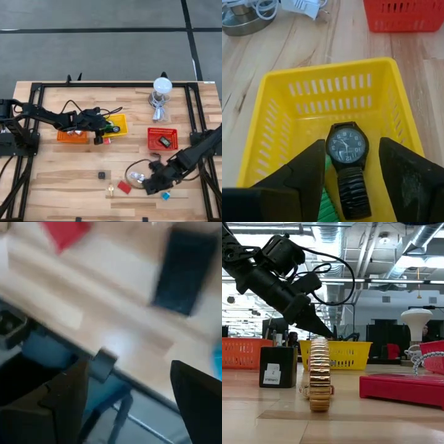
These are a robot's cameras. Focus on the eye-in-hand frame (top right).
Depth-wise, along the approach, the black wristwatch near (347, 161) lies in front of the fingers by 40 millimeters.
